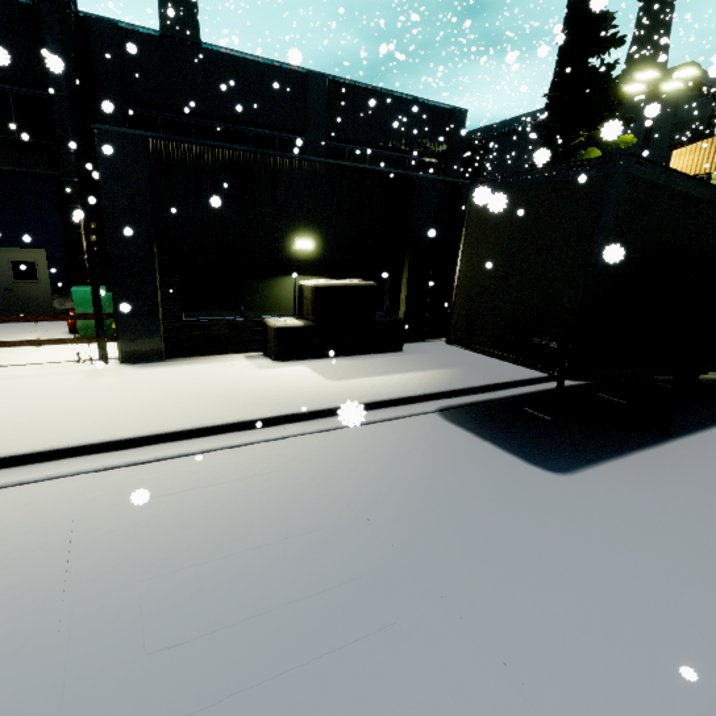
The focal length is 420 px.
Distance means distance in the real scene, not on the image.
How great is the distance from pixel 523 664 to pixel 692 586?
2188mm

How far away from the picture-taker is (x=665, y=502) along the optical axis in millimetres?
5631

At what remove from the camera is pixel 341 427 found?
7340mm

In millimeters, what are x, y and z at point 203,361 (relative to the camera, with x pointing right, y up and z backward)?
(-3855, -107, -10284)

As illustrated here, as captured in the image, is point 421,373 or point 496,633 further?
point 421,373

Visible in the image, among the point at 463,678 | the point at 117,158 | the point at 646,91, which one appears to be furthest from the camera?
the point at 646,91

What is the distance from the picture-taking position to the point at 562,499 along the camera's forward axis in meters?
5.54

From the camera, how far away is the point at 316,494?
17.4 ft

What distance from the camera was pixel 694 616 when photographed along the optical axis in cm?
377

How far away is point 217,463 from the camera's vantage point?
5.89m

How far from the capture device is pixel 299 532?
453 cm

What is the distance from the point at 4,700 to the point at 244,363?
25.9 feet

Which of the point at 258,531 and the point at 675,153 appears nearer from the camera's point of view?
the point at 258,531

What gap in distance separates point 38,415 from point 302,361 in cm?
565

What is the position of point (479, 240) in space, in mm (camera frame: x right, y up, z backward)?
(2028, 1960, -7262)

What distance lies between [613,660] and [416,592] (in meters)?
1.56

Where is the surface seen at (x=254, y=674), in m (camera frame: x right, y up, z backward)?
(-0.76, -2.31, -2.95)

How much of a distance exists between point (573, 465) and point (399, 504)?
309cm

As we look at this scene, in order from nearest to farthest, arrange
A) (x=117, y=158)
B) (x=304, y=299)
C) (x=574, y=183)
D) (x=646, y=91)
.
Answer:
(x=574, y=183) → (x=117, y=158) → (x=304, y=299) → (x=646, y=91)

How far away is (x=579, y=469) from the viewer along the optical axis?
21.0 feet

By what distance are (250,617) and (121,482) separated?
115 inches

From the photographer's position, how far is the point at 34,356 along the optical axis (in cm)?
1054

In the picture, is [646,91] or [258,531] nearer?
[258,531]
